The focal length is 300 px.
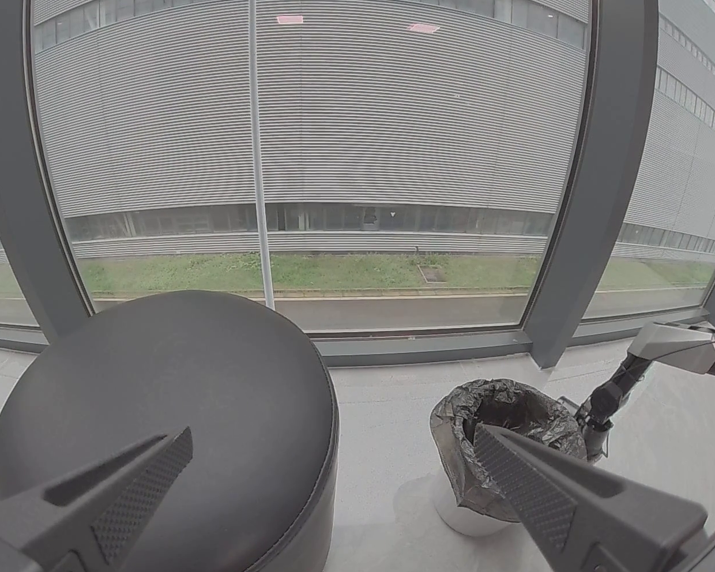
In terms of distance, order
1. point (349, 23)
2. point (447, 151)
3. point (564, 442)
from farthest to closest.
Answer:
point (447, 151)
point (349, 23)
point (564, 442)

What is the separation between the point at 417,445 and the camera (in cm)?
64.4

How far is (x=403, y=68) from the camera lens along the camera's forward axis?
21.95 inches

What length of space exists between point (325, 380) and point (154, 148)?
0.67 meters

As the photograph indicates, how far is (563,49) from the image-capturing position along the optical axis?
1.781 ft

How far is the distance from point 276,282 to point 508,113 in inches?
29.64

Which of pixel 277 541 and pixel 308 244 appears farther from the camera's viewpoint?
pixel 308 244

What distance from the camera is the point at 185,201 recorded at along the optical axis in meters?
0.64

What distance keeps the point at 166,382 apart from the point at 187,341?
0.05m

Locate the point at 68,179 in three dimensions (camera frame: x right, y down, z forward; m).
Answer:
(-0.746, -0.281, 0.541)

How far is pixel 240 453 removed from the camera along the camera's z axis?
17.1cm

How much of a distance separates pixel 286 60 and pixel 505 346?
97.4 centimetres

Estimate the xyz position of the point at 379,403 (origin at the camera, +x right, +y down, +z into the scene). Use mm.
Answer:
(60, 303, 742)

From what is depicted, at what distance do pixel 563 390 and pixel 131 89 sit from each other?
139.8cm

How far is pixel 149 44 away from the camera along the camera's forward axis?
43.9cm

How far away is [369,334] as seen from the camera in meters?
0.89

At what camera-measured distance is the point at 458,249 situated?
0.80 metres

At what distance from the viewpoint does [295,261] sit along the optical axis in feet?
2.49

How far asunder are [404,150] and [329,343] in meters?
0.55

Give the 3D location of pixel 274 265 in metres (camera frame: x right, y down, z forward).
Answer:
(-0.227, -0.056, 0.801)

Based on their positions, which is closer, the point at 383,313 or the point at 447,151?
the point at 447,151

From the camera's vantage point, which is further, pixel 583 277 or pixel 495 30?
pixel 583 277

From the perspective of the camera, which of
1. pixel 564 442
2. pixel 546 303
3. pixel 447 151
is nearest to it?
pixel 564 442
